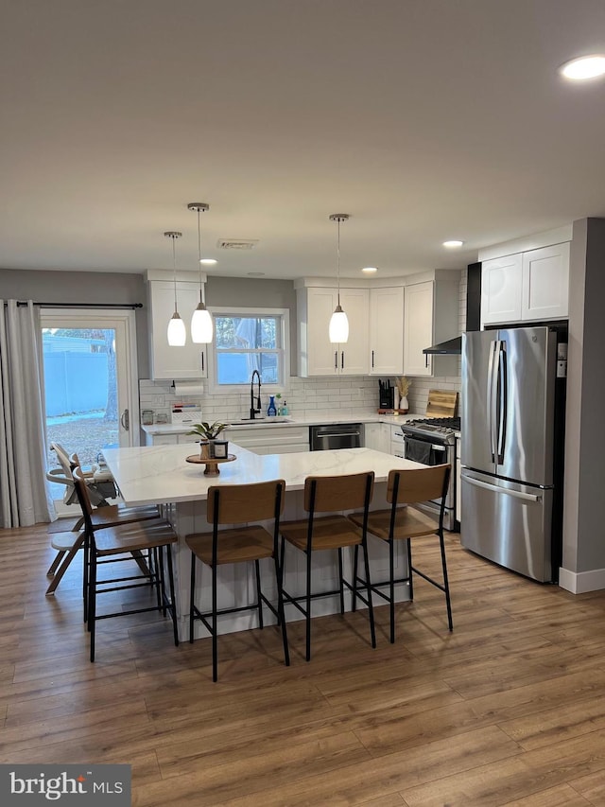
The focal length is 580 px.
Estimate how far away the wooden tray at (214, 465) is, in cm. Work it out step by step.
Edge pixels: (185, 459), (236, 458)
Actual size ~ 30.9 cm
Apparent size = sqrt((236 - 185)**2 + (459 - 458)**2) = 51 px
Depth = focal length * actual size / apparent size = 580 * 30.9 / 51 = 351.4 cm
